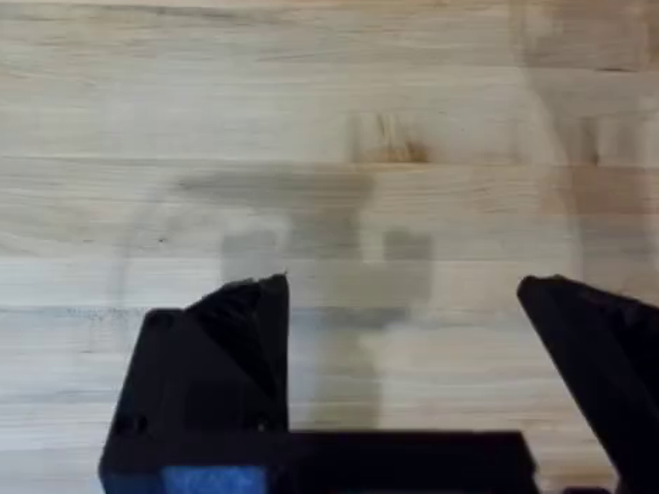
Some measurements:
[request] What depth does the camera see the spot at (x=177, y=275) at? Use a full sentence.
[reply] The distance between the lens and the spot at (x=177, y=275) is 18.7 inches.
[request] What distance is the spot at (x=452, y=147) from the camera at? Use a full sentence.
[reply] Relative to the camera, the spot at (x=452, y=147) sits at a depth of 19.6 inches.
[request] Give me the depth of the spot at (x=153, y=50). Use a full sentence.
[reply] The range from the camera to the spot at (x=153, y=50) is 18.1 inches.
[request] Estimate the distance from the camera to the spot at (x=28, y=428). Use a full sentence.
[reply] Looking through the camera, the spot at (x=28, y=428) is about 18.4 inches away.
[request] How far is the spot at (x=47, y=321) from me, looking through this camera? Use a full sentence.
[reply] The distance from the camera to the spot at (x=47, y=321) is 18.2 inches.
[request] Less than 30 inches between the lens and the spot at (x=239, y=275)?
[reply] yes
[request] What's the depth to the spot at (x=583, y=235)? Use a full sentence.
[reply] The camera is separated from the spot at (x=583, y=235) by 20.3 inches.
